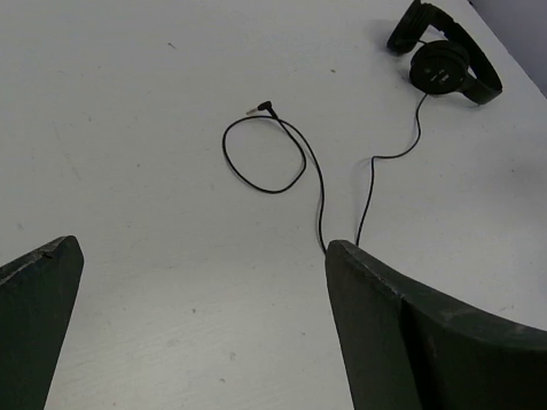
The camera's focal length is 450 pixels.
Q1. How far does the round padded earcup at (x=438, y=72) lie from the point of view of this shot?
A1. 0.568 meters.

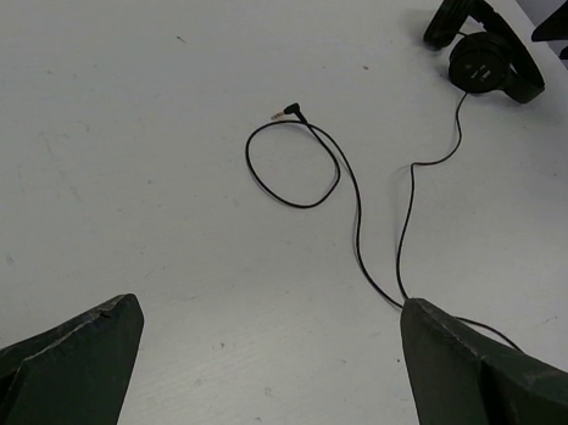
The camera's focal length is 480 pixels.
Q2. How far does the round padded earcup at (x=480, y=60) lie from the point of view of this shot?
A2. 0.543 meters.

